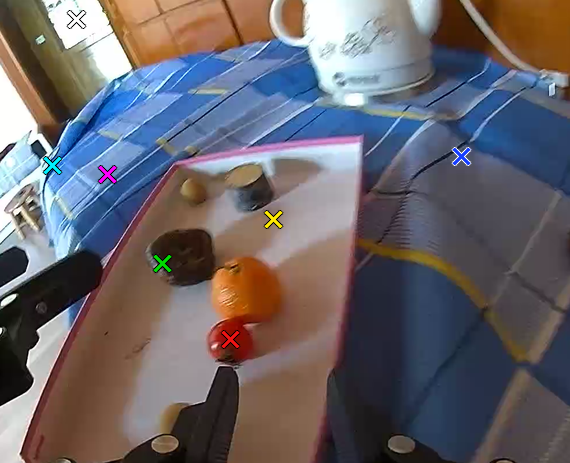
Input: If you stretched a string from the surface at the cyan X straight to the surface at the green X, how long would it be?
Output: 61.5 centimetres
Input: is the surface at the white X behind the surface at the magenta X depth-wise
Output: yes
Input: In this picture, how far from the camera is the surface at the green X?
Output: 23.6 centimetres
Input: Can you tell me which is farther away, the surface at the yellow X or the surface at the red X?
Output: the surface at the yellow X
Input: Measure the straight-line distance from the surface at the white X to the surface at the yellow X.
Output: 463.8 centimetres
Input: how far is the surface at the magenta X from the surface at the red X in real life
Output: 40.6 centimetres
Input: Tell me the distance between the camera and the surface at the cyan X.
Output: 64.9 centimetres
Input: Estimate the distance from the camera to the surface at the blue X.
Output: 27.2 centimetres
